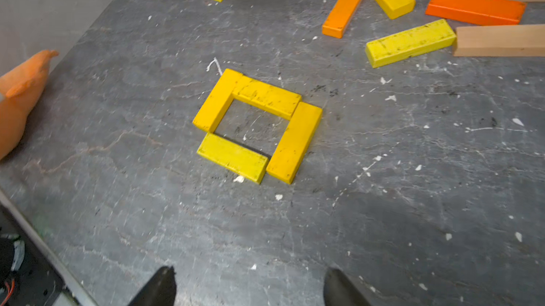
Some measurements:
* **closer object to fingertips the yellow building block at pixel column 430, row 37 vs the crosswise yellow block at pixel column 242, row 160:** The crosswise yellow block.
